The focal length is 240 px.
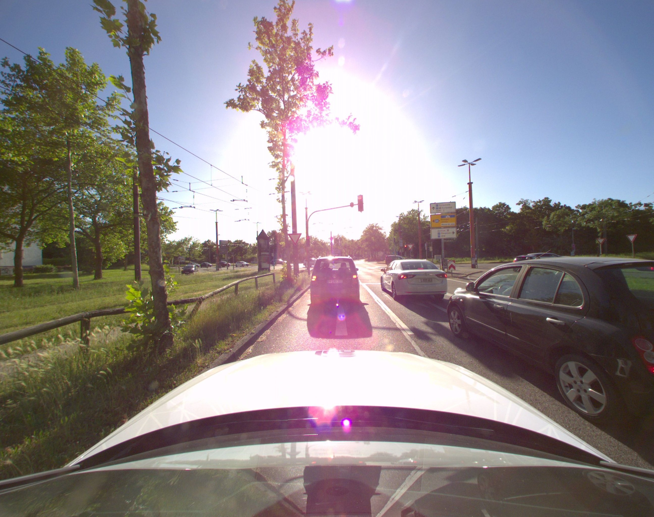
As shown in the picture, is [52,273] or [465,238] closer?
[52,273]

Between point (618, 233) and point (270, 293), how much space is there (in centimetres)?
7445

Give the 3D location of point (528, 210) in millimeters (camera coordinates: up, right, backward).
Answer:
(11453, 49300, -61330)

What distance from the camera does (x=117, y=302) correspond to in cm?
883

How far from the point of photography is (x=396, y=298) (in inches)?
349

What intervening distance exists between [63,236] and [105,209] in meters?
12.6

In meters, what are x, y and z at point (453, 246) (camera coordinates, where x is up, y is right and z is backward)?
(2.91, 34.89, -70.02)

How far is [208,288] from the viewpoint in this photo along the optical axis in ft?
44.1

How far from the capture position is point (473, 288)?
4276 mm

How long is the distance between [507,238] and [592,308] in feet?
226

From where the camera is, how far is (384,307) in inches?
294

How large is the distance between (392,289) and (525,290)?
5975 millimetres

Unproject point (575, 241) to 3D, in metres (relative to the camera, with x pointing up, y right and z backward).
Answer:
(3.41, 55.61, -55.82)

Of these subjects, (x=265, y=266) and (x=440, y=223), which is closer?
(x=440, y=223)

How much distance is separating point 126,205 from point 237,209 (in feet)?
38.6

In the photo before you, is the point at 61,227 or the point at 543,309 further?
the point at 61,227

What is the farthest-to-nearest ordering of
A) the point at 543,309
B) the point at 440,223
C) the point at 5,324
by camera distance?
the point at 440,223, the point at 5,324, the point at 543,309

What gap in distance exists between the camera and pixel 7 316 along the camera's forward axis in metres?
7.07

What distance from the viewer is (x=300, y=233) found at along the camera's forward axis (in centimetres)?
1472

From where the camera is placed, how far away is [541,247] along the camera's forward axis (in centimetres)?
5883

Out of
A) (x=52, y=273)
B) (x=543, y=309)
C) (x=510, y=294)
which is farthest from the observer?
(x=52, y=273)

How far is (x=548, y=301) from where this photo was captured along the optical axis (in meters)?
2.71

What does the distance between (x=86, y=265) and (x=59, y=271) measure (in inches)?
288
